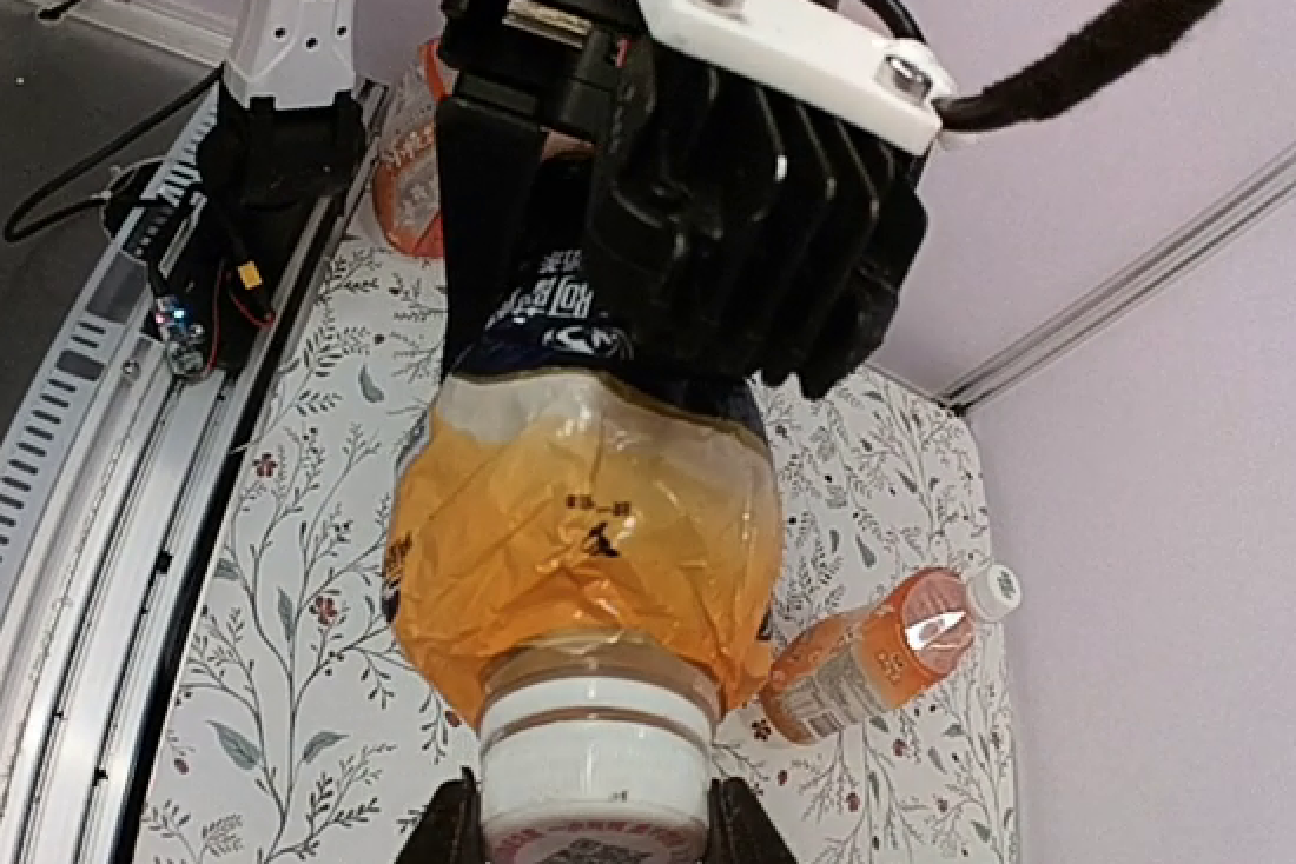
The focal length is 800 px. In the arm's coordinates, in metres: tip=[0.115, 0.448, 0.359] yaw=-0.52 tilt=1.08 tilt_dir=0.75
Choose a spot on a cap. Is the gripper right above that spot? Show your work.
Cap: at (594, 778)
Spot straight below the gripper: (593, 813)
Offset right in the image ≈ -0.008 m
Offset up in the image ≈ 0.004 m
Image right, in the arm's axes = (cos(yaw), sin(yaw)) = (cos(-0.52), sin(-0.52)) = (0.868, -0.497)
Image up, in the arm's axes = (-sin(yaw), cos(yaw)) = (0.497, 0.868)
Move = offset right × image right + offset up × image up = -0.008 × (0.868, -0.497) + 0.004 × (0.497, 0.868) = (-0.005, 0.007) m
Goal = tip + move = (0.115, 0.448) + (-0.005, 0.007) = (0.110, 0.455) m
Length of the move = √((-0.005)² + 0.007²) = 0.009 m
Lined up (within 0.02 m)? 0.009 < 0.02, so yes
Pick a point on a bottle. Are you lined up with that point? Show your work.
Bottle: at (585, 526)
Spot straight below the gripper: (593, 813)
Offset right in the image ≈ -0.008 m
Offset up in the image ≈ 0.034 m
Image right, in the arm's axes = (cos(yaw), sin(yaw)) = (cos(-0.52), sin(-0.52)) = (0.868, -0.497)
Image up, in the arm's axes = (-sin(yaw), cos(yaw)) = (0.497, 0.868)
Move = offset right × image right + offset up × image up = -0.008 × (0.868, -0.497) + 0.034 × (0.497, 0.868) = (0.010, 0.033) m
Goal = tip + move = (0.115, 0.448) + (0.010, 0.033) = (0.125, 0.481) m
Length of the move = √(0.010² + 0.033²) = 0.034 m
Lined up (within 0.02 m)? 0.034 ≥ 0.02, so no
